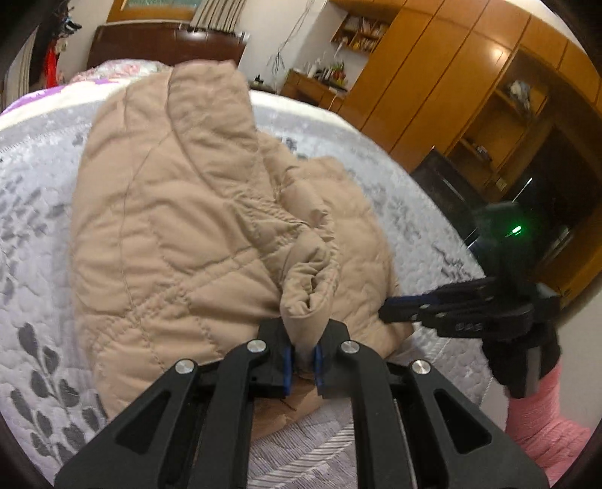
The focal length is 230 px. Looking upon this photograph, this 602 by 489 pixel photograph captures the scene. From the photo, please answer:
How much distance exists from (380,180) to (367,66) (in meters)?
1.91

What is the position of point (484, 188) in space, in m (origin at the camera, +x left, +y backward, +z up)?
(-1.349, -1.285, 0.443)

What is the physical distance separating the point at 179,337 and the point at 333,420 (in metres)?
0.12

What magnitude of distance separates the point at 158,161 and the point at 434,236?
17.60 inches

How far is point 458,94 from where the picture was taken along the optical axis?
3.445 ft

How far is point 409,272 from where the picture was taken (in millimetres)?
276

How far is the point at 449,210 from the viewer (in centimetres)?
103.2

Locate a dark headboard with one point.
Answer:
[165, 45]

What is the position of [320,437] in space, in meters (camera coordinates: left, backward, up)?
(-0.011, -0.115, -0.126)

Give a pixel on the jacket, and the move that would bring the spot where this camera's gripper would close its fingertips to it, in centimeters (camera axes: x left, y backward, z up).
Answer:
[180, 225], offset (7.6, 0.3, 4.8)

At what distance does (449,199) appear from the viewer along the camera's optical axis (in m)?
1.01

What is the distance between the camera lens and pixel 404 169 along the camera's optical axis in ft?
5.12

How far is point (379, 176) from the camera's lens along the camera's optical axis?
465 mm

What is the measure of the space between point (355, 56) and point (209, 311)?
10.680 ft

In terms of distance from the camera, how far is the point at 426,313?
159 mm

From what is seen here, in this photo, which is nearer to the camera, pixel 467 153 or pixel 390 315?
pixel 390 315

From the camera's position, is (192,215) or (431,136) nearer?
(192,215)

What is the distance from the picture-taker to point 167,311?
4.16 inches

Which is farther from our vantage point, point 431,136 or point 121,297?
point 431,136
